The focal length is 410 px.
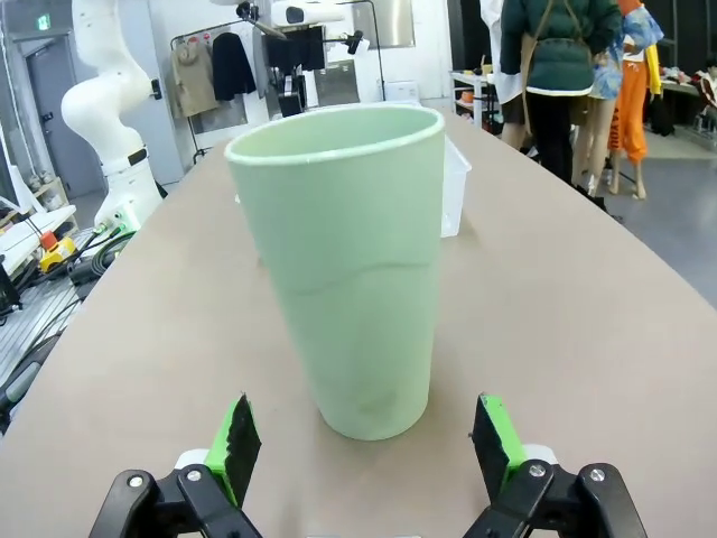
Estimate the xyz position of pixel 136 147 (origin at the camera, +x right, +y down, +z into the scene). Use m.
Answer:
(-0.503, -0.295, 0.771)

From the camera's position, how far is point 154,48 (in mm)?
2933

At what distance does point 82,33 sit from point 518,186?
0.876 m

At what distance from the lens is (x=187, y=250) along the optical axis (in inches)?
17.25

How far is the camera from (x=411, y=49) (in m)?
3.467

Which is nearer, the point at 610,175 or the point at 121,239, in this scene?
the point at 121,239

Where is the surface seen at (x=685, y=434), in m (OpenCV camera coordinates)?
(0.189, 0.090, 0.172)

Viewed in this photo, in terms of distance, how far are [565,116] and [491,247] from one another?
1.749 metres

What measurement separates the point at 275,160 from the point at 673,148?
15.890 ft

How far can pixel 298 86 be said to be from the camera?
49.9 cm

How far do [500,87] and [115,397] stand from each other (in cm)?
229.5

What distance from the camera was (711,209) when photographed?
7.126ft

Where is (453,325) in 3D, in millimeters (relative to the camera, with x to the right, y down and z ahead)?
(64, 32, 284)

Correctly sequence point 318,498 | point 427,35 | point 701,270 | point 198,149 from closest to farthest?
point 318,498 < point 701,270 < point 427,35 < point 198,149

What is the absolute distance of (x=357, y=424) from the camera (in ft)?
0.671

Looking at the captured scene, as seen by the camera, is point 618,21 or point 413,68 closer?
point 618,21

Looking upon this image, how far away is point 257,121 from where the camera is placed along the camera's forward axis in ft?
12.132

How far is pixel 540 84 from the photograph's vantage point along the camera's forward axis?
61.47 inches

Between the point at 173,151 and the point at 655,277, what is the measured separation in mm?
4018

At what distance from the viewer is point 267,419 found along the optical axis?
0.233 metres

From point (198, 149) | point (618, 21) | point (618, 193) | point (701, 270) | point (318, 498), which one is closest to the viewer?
point (318, 498)

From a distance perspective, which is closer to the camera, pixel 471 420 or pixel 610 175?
pixel 471 420

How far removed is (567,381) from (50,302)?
900mm
